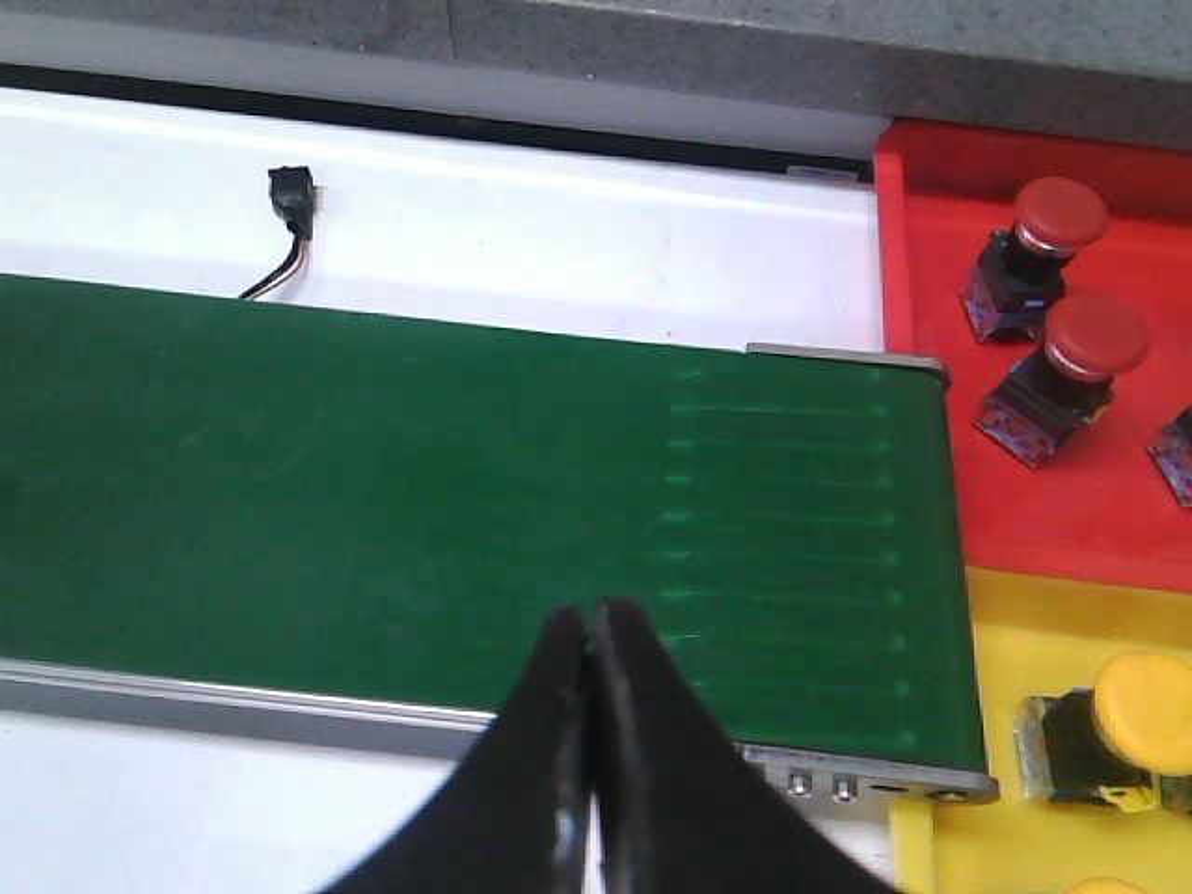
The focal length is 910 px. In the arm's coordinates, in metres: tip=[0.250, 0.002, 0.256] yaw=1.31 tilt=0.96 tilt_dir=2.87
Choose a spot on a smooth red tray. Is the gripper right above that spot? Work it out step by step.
Smooth red tray: pixel (1090, 516)
Spot straight below the gripper: (608, 887)
Error right in the picture ≈ 0.212 m
Error up in the picture ≈ 0.150 m
Picture right, in the arm's axes = (cos(yaw), sin(yaw)) = (cos(1.31), sin(1.31)) = (0.258, 0.966)
Picture up, in the arm's axes = (-sin(yaw), cos(yaw)) = (-0.966, 0.258)
Move = error right · picture right + error up · picture up = 0.212 · (0.258, 0.966) + 0.150 · (-0.966, 0.258) = (-0.090, 0.243) m
Target = tip + move = (0.250, 0.002) + (-0.090, 0.243) = (0.160, 0.245) m
Length of the move = √((-0.090)² + 0.243²) = 0.259 m
Lined up (within 0.02 m)? 0.259 ≥ 0.02, so no
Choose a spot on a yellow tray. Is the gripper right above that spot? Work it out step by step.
Yellow tray: pixel (1049, 632)
Spot straight below the gripper: (608, 887)
Error right in the picture ≈ 0.179 m
Error up in the picture ≈ 0.098 m
Picture right, in the arm's axes = (cos(yaw), sin(yaw)) = (cos(1.31), sin(1.31)) = (0.258, 0.966)
Picture up, in the arm's axes = (-sin(yaw), cos(yaw)) = (-0.966, 0.258)
Move = error right · picture right + error up · picture up = 0.179 · (0.258, 0.966) + 0.098 · (-0.966, 0.258) = (-0.048, 0.198) m
Target = tip + move = (0.250, 0.002) + (-0.048, 0.198) = (0.202, 0.200) m
Length of the move = √((-0.048)² + 0.198²) = 0.204 m
Lined up (within 0.02 m)? 0.204 ≥ 0.02, so no
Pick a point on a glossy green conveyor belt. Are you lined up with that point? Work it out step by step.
Glossy green conveyor belt: pixel (263, 494)
Spot straight below the gripper: (608, 887)
Error right in the picture ≈ -0.116 m
Error up in the picture ≈ 0.122 m
Picture right, in the arm's axes = (cos(yaw), sin(yaw)) = (cos(1.31), sin(1.31)) = (0.258, 0.966)
Picture up, in the arm's axes = (-sin(yaw), cos(yaw)) = (-0.966, 0.258)
Move = error right · picture right + error up · picture up = -0.116 · (0.258, 0.966) + 0.122 · (-0.966, 0.258) = (-0.148, -0.081) m
Target = tip + move = (0.250, 0.002) + (-0.148, -0.081) = (0.102, -0.079) m
Length of the move = √((-0.148)² + (-0.081)²) = 0.169 m
Lined up (within 0.02 m)? 0.169 ≥ 0.02, so no
